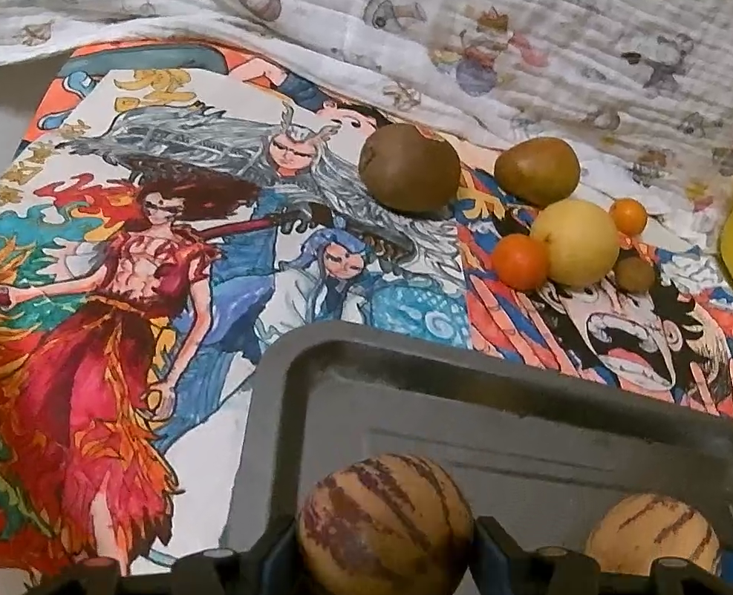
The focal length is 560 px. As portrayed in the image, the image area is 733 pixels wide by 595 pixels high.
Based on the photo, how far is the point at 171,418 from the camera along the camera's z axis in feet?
0.604

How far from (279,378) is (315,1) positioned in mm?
318

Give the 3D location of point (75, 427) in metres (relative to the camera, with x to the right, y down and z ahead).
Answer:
(-0.100, 0.040, 0.165)

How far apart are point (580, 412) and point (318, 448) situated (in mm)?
132

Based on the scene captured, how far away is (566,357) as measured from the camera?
0.945 feet

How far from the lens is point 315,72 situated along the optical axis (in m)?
0.404

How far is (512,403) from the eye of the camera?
24.0 centimetres

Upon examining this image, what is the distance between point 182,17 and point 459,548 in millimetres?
412

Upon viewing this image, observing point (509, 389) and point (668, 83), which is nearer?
point (509, 389)

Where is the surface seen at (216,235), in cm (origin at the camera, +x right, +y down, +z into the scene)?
(-7.0, -3.1, 25.2)

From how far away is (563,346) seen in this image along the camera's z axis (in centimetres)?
29.4

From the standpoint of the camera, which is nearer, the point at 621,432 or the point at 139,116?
the point at 621,432

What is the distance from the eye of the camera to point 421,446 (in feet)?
0.692

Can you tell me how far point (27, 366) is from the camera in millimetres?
171

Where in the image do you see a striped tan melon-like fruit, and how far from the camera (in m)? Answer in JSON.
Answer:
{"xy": [385, 535], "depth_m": 0.130}

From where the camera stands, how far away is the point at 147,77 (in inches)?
13.26

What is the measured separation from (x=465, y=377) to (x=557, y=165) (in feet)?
0.749

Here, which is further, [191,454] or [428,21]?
[428,21]
